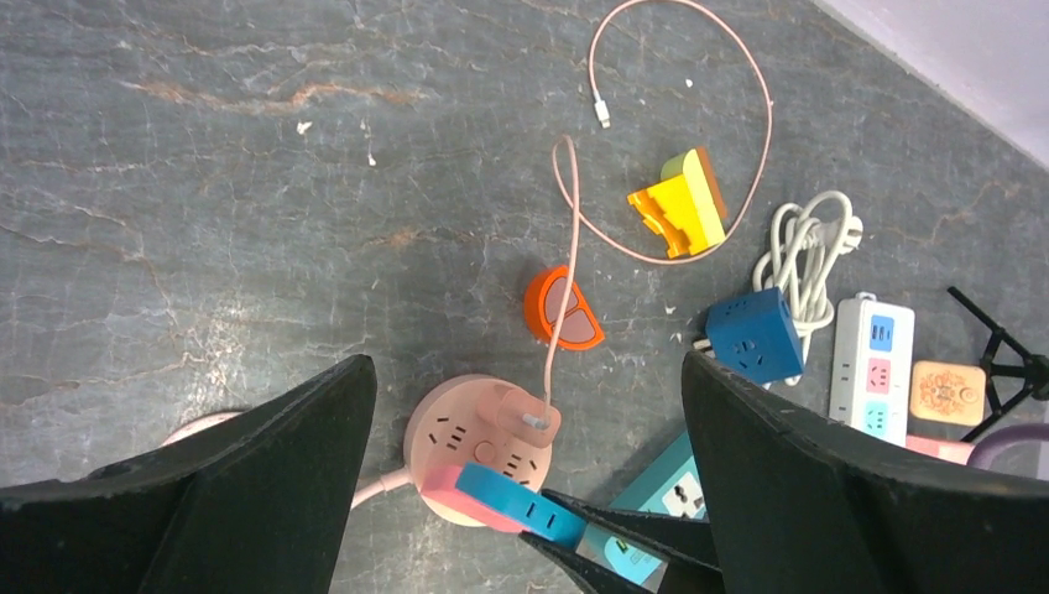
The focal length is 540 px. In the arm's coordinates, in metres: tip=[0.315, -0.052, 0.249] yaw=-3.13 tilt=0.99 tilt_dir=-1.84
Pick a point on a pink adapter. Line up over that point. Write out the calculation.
Pink adapter: at (468, 426)
Spot straight below the gripper: (397, 344)
Offset right in the image ≈ 0.042 m
Offset up in the image ≈ -0.054 m
Image right, in the arm's axes = (cos(yaw), sin(yaw)) = (cos(-3.13), sin(-3.13)) = (-1.000, -0.012)
Image up, in the arm's axes = (-sin(yaw), cos(yaw)) = (0.012, -1.000)
Move = offset right * image right + offset up * image up = 0.042 * (-1.000, -0.012) + (-0.054) * (0.012, -1.000) = (-0.043, 0.053) m
New position = tip + move = (0.315, -0.052) + (-0.043, 0.053) = (0.272, 0.001) m
Length of the move = sqrt((-0.043)^2 + 0.053^2) = 0.068 m
Already lined up (within 0.02 m)? 0.068 >= 0.02, so no
